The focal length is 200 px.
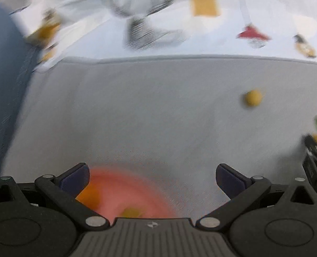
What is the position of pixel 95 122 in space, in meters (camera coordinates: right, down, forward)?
(-0.098, -0.009, 0.293)

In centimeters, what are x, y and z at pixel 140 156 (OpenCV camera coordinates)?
(-2.5, 3.9, 26.8)

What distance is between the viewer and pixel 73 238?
50 millimetres

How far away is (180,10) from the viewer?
0.383m

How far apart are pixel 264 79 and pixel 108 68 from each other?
0.951ft

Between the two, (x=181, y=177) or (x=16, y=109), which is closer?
(x=181, y=177)

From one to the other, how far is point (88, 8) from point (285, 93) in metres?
0.474

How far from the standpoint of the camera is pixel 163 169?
0.257 m

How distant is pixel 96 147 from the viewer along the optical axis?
0.904ft

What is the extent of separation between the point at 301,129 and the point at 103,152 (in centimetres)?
31.9

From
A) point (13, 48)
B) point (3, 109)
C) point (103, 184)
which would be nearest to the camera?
point (103, 184)

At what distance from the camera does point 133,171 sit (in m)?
0.258

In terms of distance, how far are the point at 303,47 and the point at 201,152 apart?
366mm

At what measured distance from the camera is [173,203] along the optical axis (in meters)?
0.235

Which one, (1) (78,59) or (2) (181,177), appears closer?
(2) (181,177)

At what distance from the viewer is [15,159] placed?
9.79 inches

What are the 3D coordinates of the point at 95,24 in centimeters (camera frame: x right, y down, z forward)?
(-14.9, -24.6, 39.5)

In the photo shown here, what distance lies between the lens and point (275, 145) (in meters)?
0.254

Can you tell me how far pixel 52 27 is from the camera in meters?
0.367

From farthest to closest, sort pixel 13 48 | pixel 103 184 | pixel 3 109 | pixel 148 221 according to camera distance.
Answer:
1. pixel 13 48
2. pixel 3 109
3. pixel 103 184
4. pixel 148 221

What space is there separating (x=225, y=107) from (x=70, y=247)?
28.6 cm

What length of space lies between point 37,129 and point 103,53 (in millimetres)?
196
